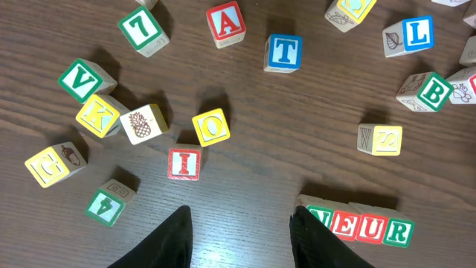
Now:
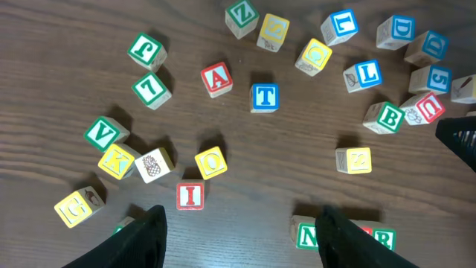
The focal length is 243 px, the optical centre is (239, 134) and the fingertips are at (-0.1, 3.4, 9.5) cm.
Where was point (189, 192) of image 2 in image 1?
[182, 159]
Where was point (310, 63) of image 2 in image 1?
[346, 13]
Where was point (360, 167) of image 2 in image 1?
[387, 148]
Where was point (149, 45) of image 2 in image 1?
out of view
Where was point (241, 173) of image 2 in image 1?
[245, 141]
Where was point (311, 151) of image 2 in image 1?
[329, 124]
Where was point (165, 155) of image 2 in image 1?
[157, 113]
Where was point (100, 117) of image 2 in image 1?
[78, 59]
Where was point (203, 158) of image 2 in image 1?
[202, 121]
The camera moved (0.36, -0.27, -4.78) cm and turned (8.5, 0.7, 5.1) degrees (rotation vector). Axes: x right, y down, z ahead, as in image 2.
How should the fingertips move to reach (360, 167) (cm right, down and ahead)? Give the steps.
In image 1: (387, 148)
Lens distortion: small
With the camera's turn undone = (387, 148) rotated by (-8.5, -0.7, -5.1) degrees = (388, 171)
Parallax in x = 388 - 360 = 28 px
Pixels from centre = 388 - 239 = 149 px
Depth = (focal length * move right - pixels from centre * move ahead) / parallax = (243 * 0.36 - 149 * (-4.78)) / 28 = (87.48 - (-712.22)) / 28 = 799.7 / 28 = 28.6 cm
Right of the camera = (x - centre x) * depth / focal length = (360 - 239) * 28.6 / 243 = 14.2 cm
Down from the camera = (y - centre y) * depth / focal length = (167 - 134) * 28.6 / 243 = 3.9 cm
Offset = (right, down, depth) - fingertips = (14.2, 3.9, 28.6) - (-0.1, 3.4, 9.5) = (14.3, 0.5, 19.1) cm
Would closing now pinch that exact spot? no
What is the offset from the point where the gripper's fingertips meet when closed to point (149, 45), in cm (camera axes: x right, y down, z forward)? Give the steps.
In image 1: out of view, so can't triangulate
Estimated depth: about 27.4 cm
Right of the camera: about -10.2 cm
Down from the camera: about -10.2 cm
Offset = (right, down, depth) - fingertips = (-10.2, -10.2, 27.4) - (-0.1, 3.4, 9.5) = (-10.1, -13.6, 17.9) cm
Would closing now pinch that exact spot? no
